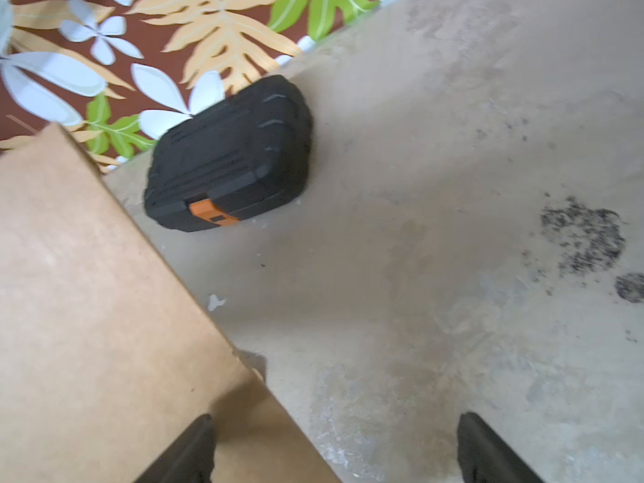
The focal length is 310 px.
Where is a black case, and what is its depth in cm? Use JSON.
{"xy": [230, 162], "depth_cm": 35.6}
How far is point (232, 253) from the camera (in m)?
0.413
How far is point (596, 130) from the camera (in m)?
0.247
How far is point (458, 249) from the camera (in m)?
0.273
